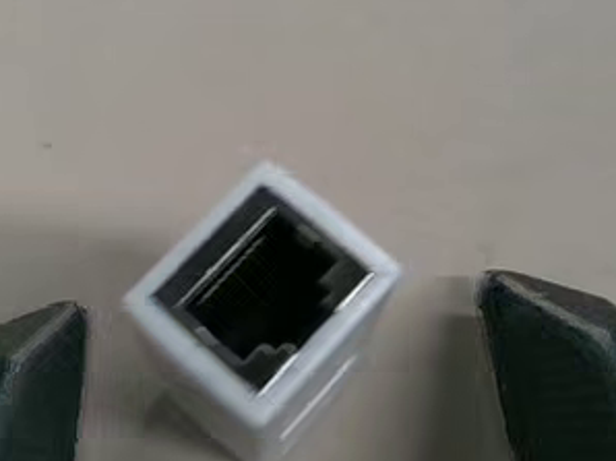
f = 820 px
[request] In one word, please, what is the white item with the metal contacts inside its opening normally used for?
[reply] Networking
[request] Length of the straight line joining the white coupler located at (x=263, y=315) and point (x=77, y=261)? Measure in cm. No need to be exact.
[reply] 3
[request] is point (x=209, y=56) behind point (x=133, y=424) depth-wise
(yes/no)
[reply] Yes
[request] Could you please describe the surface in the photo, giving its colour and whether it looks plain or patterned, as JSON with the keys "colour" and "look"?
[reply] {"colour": "beige", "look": "plain"}
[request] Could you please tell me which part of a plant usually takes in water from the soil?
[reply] The roots usually take in water from the soil.
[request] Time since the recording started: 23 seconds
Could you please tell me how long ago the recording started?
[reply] 23 seconds ago
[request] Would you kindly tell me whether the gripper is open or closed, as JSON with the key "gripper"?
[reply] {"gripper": "open"}
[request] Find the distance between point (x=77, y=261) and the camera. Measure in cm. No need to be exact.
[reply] 11
